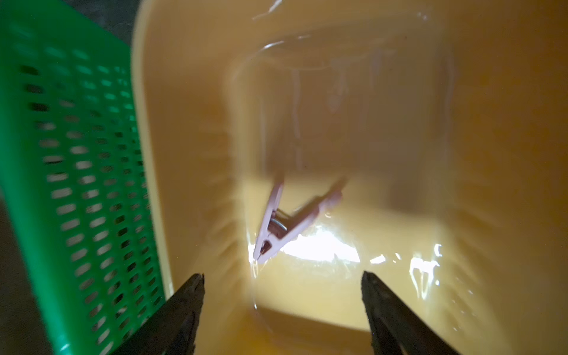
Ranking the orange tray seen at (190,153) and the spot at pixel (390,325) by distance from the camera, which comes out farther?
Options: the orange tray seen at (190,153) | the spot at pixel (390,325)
the orange tray seen at (190,153)
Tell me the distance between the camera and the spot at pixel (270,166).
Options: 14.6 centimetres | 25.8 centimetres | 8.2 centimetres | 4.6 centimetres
14.6 centimetres
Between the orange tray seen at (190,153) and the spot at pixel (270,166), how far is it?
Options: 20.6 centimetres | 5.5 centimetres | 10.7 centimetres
5.5 centimetres
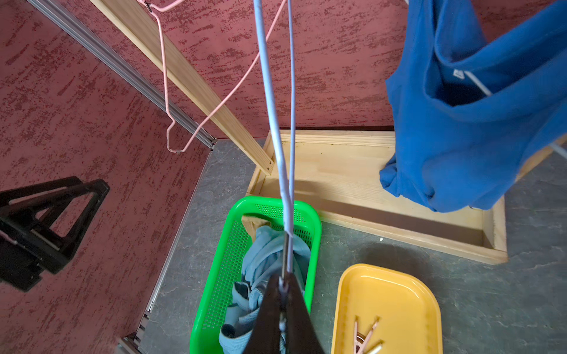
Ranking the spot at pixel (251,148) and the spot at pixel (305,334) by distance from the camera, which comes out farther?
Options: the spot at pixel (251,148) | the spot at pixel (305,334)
the spot at pixel (251,148)
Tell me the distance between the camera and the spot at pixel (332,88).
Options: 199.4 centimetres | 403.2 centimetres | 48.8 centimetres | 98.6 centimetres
48.8 centimetres
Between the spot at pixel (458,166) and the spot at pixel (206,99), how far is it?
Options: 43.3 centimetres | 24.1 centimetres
43.3 centimetres
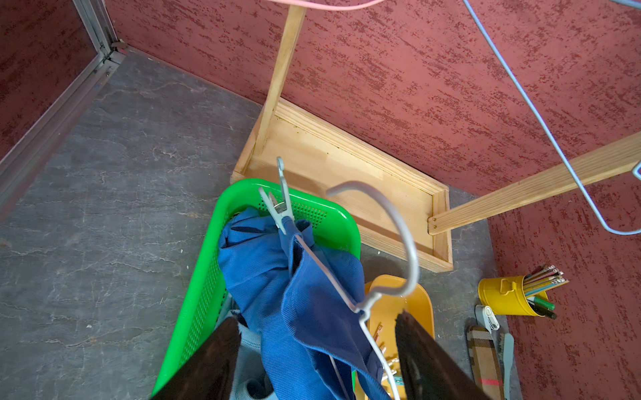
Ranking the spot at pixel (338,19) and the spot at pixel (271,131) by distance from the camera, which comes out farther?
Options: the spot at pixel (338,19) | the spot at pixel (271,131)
the spot at pixel (271,131)
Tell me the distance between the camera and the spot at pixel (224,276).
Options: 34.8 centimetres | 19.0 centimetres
34.8 centimetres
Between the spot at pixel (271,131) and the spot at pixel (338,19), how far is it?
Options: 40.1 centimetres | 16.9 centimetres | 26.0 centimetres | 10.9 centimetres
26.0 centimetres
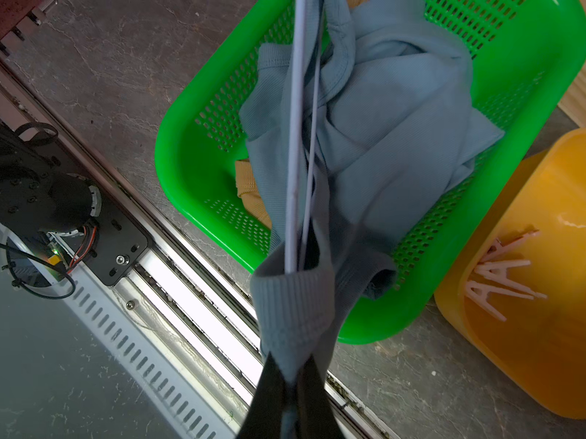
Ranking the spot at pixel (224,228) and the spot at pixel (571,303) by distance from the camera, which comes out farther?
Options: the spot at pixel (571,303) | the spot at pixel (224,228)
the spot at pixel (571,303)
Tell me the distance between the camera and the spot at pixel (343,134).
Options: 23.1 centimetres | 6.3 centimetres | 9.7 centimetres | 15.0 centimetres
23.1 centimetres
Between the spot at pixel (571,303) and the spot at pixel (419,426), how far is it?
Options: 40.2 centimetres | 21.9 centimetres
21.9 centimetres
